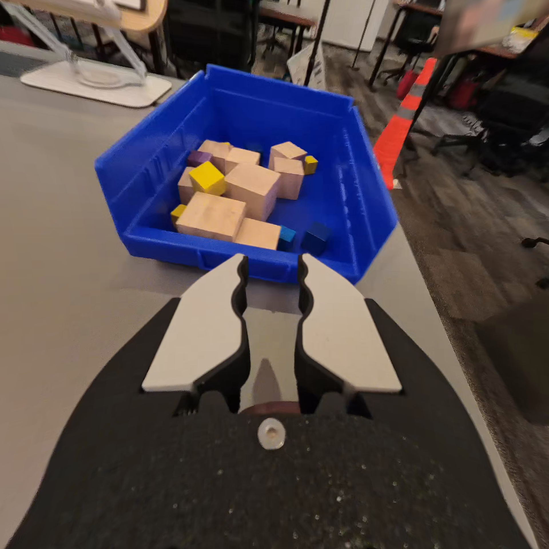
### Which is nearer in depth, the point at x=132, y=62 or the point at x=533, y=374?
The point at x=132, y=62.

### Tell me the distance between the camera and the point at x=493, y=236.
160.7 cm.

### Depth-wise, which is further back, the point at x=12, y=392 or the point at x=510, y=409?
The point at x=510, y=409.

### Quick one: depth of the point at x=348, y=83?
348.3 cm.

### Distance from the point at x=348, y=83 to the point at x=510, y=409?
429.4 cm.

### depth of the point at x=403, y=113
148.5 cm.

